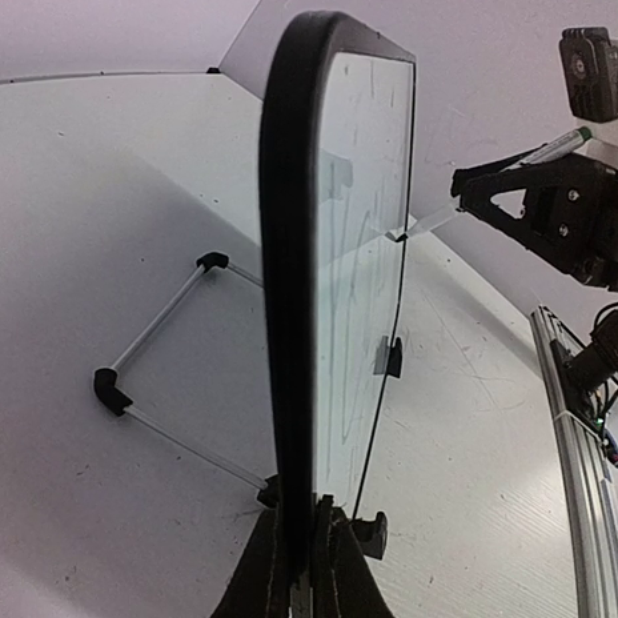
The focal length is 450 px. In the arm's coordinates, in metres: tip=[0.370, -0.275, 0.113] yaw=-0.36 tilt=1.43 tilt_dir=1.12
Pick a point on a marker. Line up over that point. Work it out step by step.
Marker: pixel (573, 140)
Spot straight below the gripper: (163, 610)
Gap right in the picture ≈ 0.110 m
Gap up in the picture ≈ 0.186 m
Picture right, in the arm's axes = (cos(yaw), sin(yaw)) = (cos(-0.36), sin(-0.36)) = (0.936, -0.352)
Picture up, in the arm's axes = (-sin(yaw), cos(yaw)) = (0.352, 0.936)
Move = gap right * picture right + gap up * picture up = 0.110 * (0.936, -0.352) + 0.186 * (0.352, 0.936) = (0.168, 0.135) m
Target = tip + move = (0.370, -0.275) + (0.168, 0.135) = (0.538, -0.140) m
Distance to move = sqrt(0.168^2 + 0.135^2) = 0.216 m
Already lined up (within 0.02 m)? 0.216 >= 0.02, so no
